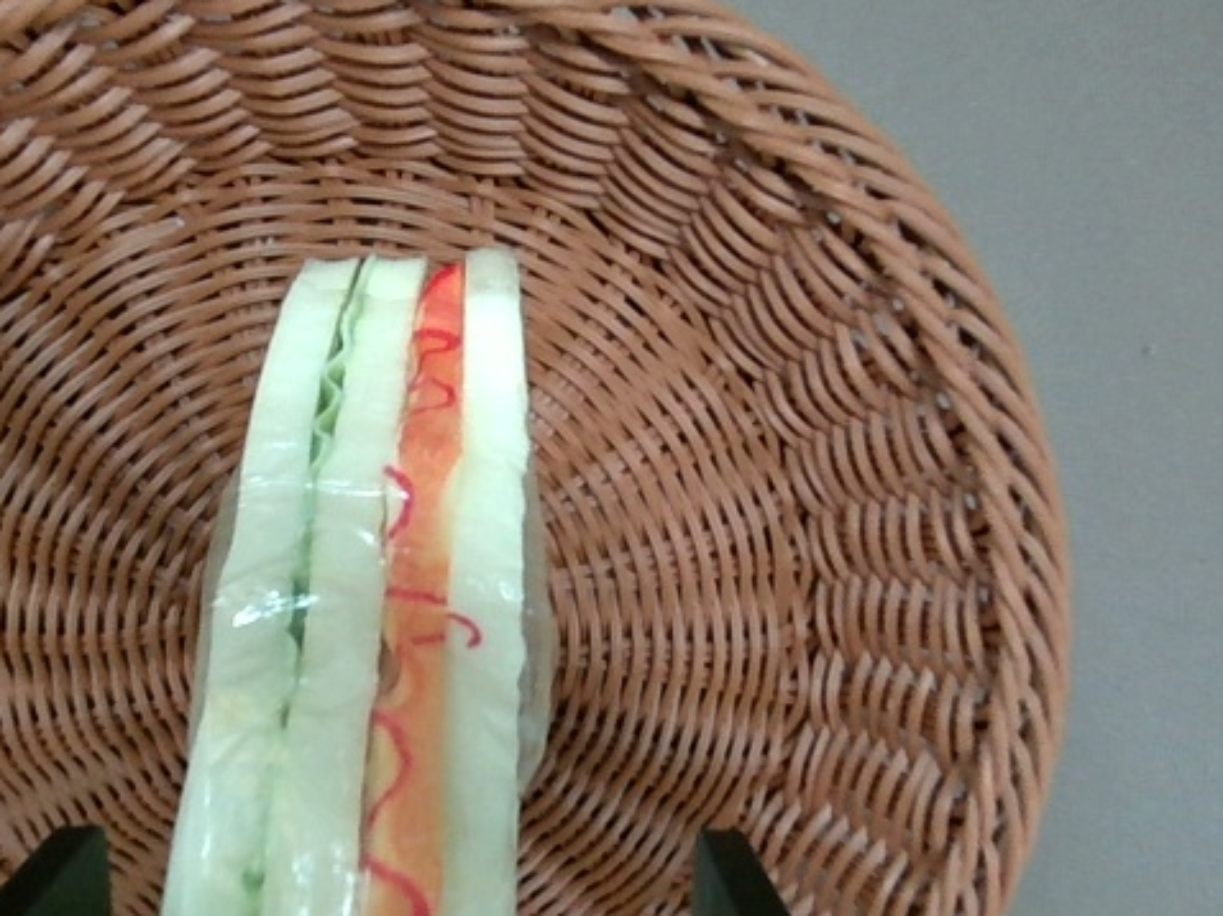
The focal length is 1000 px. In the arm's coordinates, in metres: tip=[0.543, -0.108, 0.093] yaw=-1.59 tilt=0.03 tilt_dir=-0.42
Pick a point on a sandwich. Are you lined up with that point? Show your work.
Sandwich: pixel (354, 773)
Spot straight below the gripper: (409, 845)
Offset right in the image ≈ -0.005 m
Offset up in the image ≈ 0.022 m
Image right, in the arm's axes = (cos(yaw), sin(yaw)) = (cos(-1.59), sin(-1.59)) = (-0.019, -1.000)
Image up, in the arm's axes = (-sin(yaw), cos(yaw)) = (1.000, -0.019)
Move = offset right × image right + offset up × image up = -0.005 × (-0.019, -1.000) + 0.022 × (1.000, -0.019) = (0.022, 0.005) m
Target = tip + move = (0.543, -0.108) + (0.022, 0.005) = (0.565, -0.103) m
Distance to move = √(0.022² + 0.005²) = 0.023 m
Lined up (within 0.02 m)? 0.023 ≥ 0.02, so no
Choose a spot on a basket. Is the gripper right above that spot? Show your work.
Basket: pixel (784, 413)
Spot straight below the gripper: (409, 845)
Offset right in the image ≈ 0.083 m
Offset up in the image ≈ 0.068 m
Image right, in the arm's axes = (cos(yaw), sin(yaw)) = (cos(-1.59), sin(-1.59)) = (-0.019, -1.000)
Image up, in the arm's axes = (-sin(yaw), cos(yaw)) = (1.000, -0.019)
Move = offset right × image right + offset up × image up = 0.083 × (-0.019, -1.000) + 0.068 × (1.000, -0.019) = (0.066, -0.084) m
Target = tip + move = (0.543, -0.108) + (0.066, -0.084) = (0.609, -0.192) m
Distance to move = √(0.066² + (-0.084)²) = 0.107 m
Lined up (within 0.02 m)? 0.107 ≥ 0.02, so no
